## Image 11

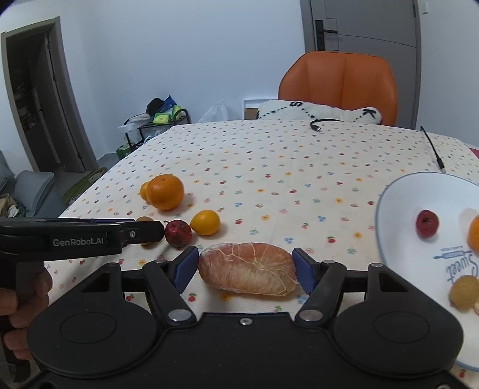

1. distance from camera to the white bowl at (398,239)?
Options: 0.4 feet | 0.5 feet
0.5 feet
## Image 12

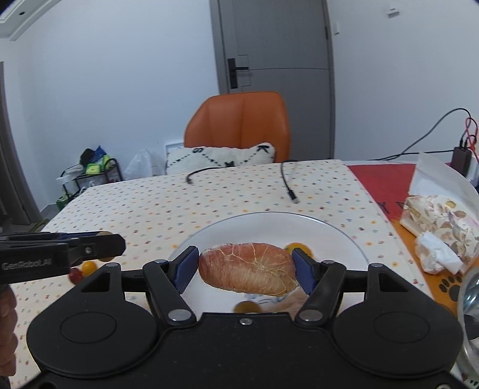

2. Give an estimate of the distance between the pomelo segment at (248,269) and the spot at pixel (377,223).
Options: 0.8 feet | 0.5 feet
0.8 feet
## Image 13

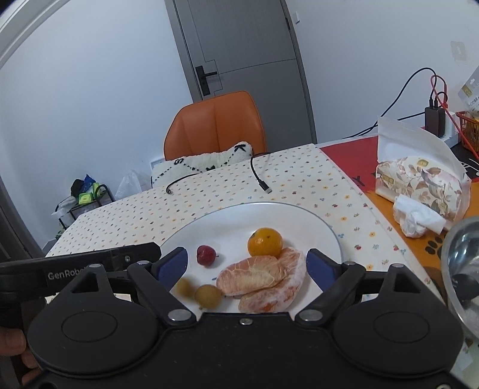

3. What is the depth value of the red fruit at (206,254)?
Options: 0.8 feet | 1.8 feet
0.8 feet
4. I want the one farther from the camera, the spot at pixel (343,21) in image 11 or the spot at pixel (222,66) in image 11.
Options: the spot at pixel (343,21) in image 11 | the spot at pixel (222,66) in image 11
the spot at pixel (222,66) in image 11
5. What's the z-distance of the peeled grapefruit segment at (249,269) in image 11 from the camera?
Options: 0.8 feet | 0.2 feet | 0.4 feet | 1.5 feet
0.4 feet
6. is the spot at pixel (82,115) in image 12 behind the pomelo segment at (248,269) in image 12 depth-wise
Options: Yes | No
Yes
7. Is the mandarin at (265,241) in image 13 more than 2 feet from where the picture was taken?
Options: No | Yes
No
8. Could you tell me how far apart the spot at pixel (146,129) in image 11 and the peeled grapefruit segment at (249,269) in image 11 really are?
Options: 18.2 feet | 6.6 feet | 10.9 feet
6.6 feet
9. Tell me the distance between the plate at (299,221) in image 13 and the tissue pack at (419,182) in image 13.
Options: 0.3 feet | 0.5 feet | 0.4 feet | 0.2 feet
0.5 feet
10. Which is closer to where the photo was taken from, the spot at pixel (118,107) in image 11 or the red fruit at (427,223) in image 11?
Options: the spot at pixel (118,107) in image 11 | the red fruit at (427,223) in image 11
the red fruit at (427,223) in image 11
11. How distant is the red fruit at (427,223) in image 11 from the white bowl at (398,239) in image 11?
0.1 feet.
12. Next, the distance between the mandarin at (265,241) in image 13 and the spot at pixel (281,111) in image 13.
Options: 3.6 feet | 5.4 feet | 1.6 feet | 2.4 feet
5.4 feet
